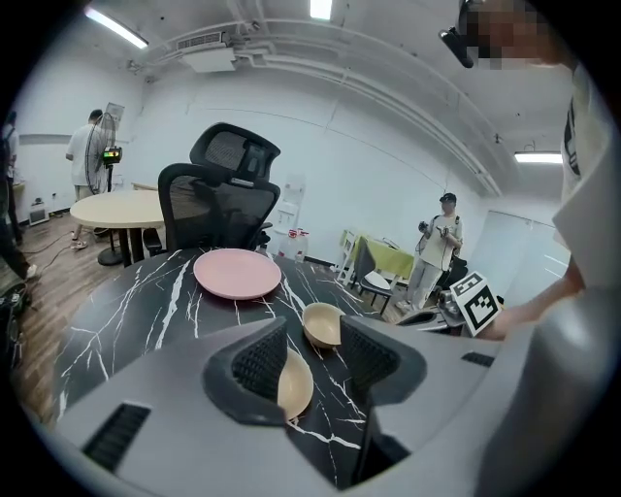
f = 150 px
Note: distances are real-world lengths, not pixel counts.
Q1. Please give distance of the spot at x=231, y=121 from the spot at x=287, y=199.
A1. approximately 5.4 feet

Q2. Roughly how far is the spot at x=363, y=343 from the spot at x=330, y=239 in the actual scene?
A2. approximately 7.6 feet

Q3. Check: the spot at x=318, y=225 nearer than 4 feet to camera?
A3. no

Q4. Is the spot at x=359, y=142 less than 3 feet out from the lens?
A4. no

Q5. the depth at the spot at x=231, y=121?
A5. approximately 5.7 feet

Q6. Of the spot at x=363, y=343 and the spot at x=405, y=144, which lies nearer to the camera?
A6. the spot at x=363, y=343

Q7. depth of the spot at x=287, y=199
A7. approximately 6.6 feet

Q8. distance from camera to the spot at x=330, y=239?
A8. approximately 7.8 feet

